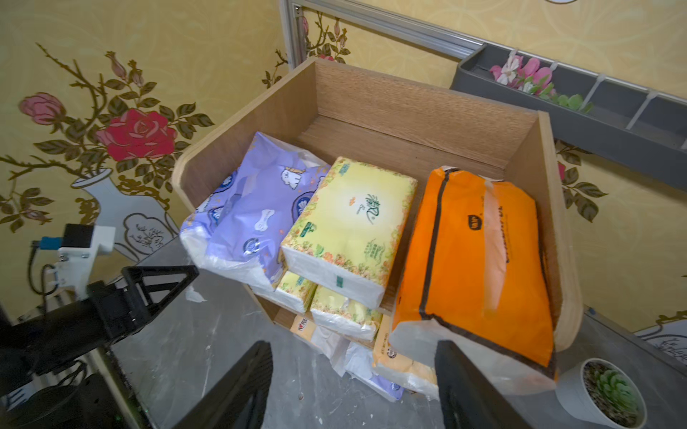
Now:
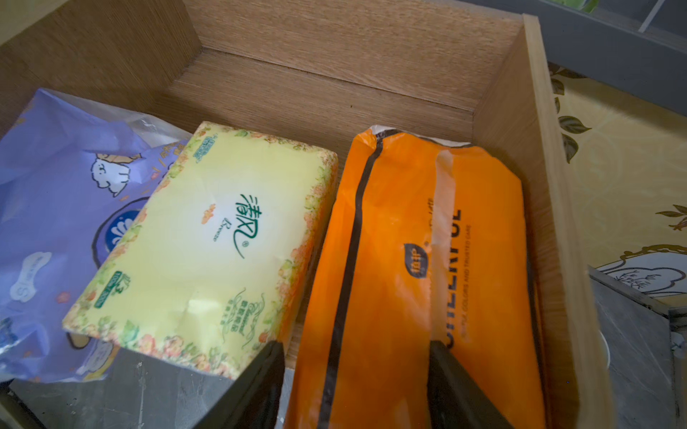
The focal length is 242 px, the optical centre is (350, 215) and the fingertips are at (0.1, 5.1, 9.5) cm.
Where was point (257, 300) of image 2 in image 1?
[381, 245]
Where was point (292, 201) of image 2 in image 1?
[395, 201]
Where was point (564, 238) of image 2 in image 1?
[558, 229]
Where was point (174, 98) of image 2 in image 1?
[301, 143]
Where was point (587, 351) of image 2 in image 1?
[568, 280]
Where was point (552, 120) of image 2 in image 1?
[554, 173]
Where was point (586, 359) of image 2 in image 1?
[568, 283]
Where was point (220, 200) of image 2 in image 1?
[357, 195]
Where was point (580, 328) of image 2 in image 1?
[565, 268]
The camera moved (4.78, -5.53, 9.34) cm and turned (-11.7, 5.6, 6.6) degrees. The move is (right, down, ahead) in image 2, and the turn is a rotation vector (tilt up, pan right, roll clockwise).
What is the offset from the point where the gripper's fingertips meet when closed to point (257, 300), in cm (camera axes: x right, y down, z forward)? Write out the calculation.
Match in image 1: (381, 245)
Lens distortion: small
With the camera's turn undone = (381, 245) rotated by (11.7, -5.6, -6.6) degrees = (357, 193)
Shift in y = 193 - 300 = -107 px
Pixels from centre = 193 - 215 = -22 px
Depth = (focal length × move down - pixels from centre × move ahead) / shift = (242 × (-5.53) - (-22) × 9.34) / (-107) = (-1338.26 - (-205.48)) / (-107) = -1132.78 / (-107) = 10.6 cm
Right of the camera ≈ -4.2 cm
Down from the camera ≈ 3.5 cm
Offset = (right, down, depth) - fingertips = (-4.2, 3.5, 10.6) - (0.1, 5.1, 9.5) = (-4.3, -1.6, 1.1) cm
Would closing now pinch that exact spot? no
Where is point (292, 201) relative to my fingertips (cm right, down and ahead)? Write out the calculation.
Match in image 1: (395, 201)
Lens distortion: small
With the camera's turn undone = (395, 201) rotated by (11.7, -5.6, -6.6) degrees = (367, 147)
Shift in x = 367 - 292 = 75 px
Pixels from centre = 367 - 350 = 17 px
Depth = (focal length × move right - pixels from centre × move ahead) / shift = (242 × 4.78 - 17 × 9.34) / 75 = (1156.76 - 158.78) / 75 = 997.98 / 75 = 13.3 cm
Right of the camera = (x - centre x) × depth / focal length = (292 - 350) × 13.3 / 242 = -3.2 cm
Down from the camera = (y - centre y) × depth / focal length = (201 - 215) × 13.3 / 242 = -0.8 cm
Offset = (right, down, depth) - fingertips = (-3.2, -0.8, 13.3) - (0.1, 5.1, 9.5) = (-3.3, -5.9, 3.8) cm
Would closing now pinch that exact spot? no
